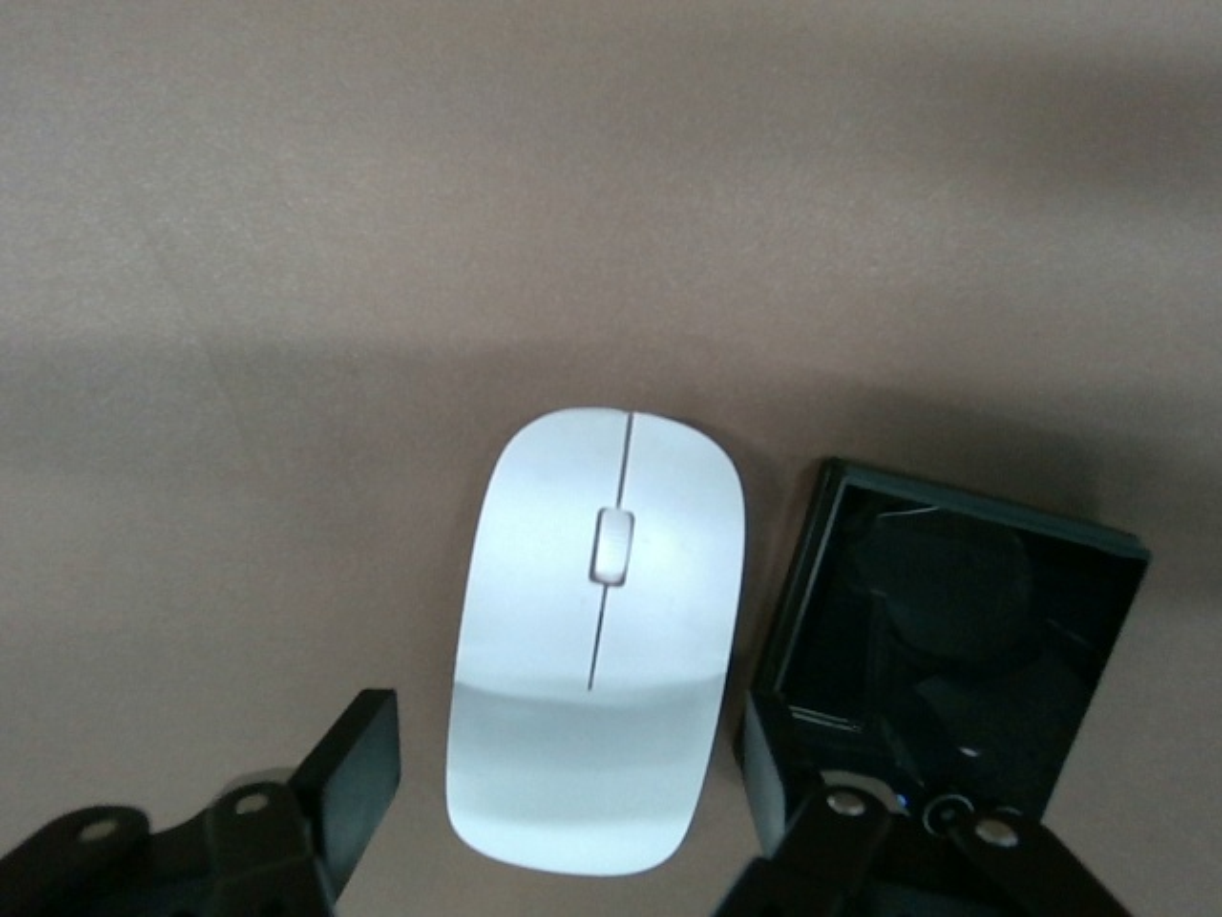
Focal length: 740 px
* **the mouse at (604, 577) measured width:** 0.055 metres
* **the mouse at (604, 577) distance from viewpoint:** 0.147 metres
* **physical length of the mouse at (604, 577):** 0.102 metres
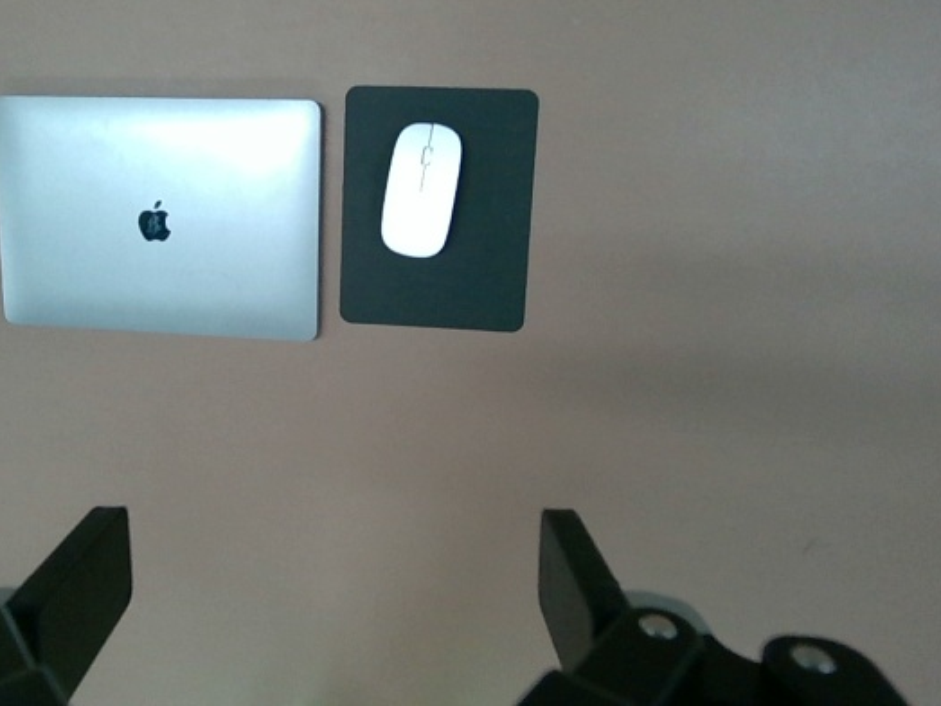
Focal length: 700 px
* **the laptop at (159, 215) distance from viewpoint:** 0.629 metres
